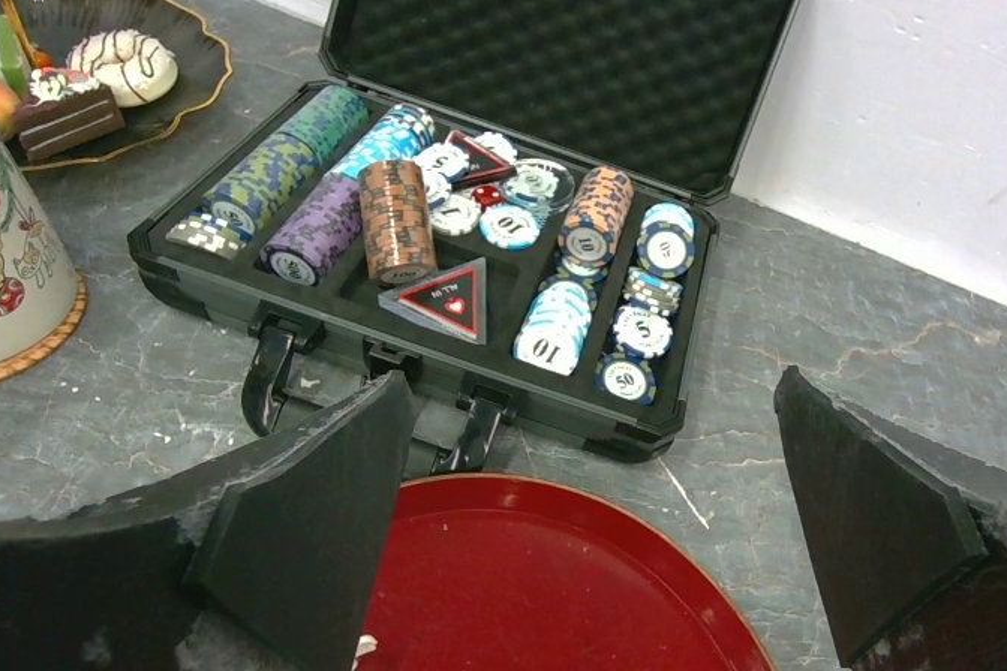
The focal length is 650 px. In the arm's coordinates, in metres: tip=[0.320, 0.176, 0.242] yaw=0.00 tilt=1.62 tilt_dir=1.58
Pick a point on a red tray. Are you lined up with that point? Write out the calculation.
Red tray: pixel (570, 580)
Spot straight below the gripper: (491, 655)
Error right in the image ≈ 0.037 m
Error up in the image ≈ 0.039 m
Image right, in the arm's axes = (cos(yaw), sin(yaw)) = (cos(0.00), sin(0.00)) = (1.000, 0.000)
Image up, in the arm's axes = (-sin(yaw), cos(yaw)) = (0.000, 1.000)
Move = error right · image right + error up · image up = 0.037 · (1.000, 0.000) + 0.039 · (0.000, 1.000) = (0.037, 0.039) m
Target = tip + move = (0.320, 0.176) + (0.037, 0.039) = (0.357, 0.215) m
Length of the move = √(0.037² + 0.039²) = 0.054 m
Lined up (within 0.02 m)? 0.054 ≥ 0.02, so no
